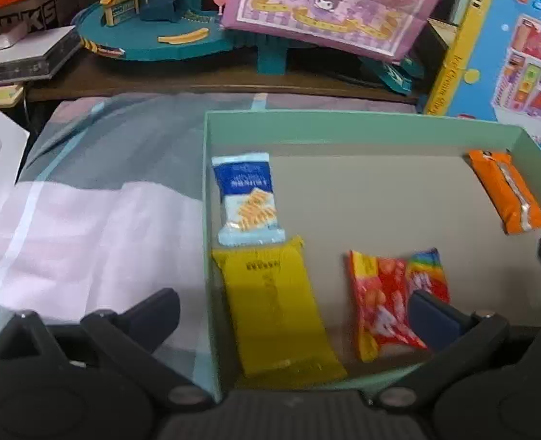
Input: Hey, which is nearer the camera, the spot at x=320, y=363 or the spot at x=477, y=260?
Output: Looks like the spot at x=320, y=363.
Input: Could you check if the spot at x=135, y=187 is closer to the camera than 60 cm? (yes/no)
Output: yes
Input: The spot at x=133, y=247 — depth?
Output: It's 27.1 cm away.
